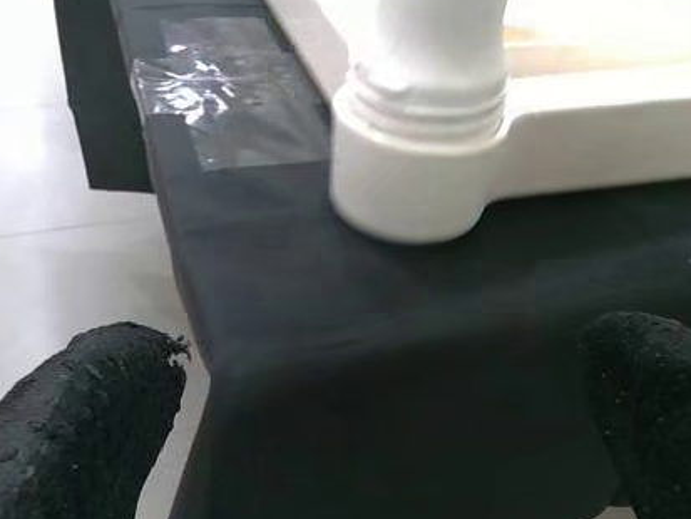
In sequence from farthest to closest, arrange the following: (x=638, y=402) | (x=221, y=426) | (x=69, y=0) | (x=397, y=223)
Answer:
(x=69, y=0)
(x=397, y=223)
(x=221, y=426)
(x=638, y=402)

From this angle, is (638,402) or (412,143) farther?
(412,143)

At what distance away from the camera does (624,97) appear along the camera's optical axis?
0.230m

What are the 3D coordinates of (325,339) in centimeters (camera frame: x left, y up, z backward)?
(0.6, -2.2, -18.1)

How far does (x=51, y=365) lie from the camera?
80 millimetres

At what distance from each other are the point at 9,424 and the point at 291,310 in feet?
0.404

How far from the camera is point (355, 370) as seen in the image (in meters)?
0.178

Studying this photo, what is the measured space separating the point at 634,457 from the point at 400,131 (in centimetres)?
13.5

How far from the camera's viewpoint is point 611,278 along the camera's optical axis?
0.214 metres

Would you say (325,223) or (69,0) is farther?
(69,0)

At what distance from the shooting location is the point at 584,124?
22.7cm

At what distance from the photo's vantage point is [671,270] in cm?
22.1

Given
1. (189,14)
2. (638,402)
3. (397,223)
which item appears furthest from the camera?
(189,14)

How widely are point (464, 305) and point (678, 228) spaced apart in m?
0.095

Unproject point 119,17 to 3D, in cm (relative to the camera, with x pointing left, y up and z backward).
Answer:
(11.9, 12.6, -35.5)

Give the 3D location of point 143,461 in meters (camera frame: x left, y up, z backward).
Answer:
(0.027, -0.027, -0.087)

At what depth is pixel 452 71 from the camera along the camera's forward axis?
201 millimetres

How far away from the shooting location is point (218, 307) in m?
0.189

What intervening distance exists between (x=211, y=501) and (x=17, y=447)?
13.1cm

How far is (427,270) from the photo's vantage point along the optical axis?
20.7 cm

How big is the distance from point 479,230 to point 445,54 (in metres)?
0.058

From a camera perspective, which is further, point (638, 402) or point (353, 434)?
point (353, 434)

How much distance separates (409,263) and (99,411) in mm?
142
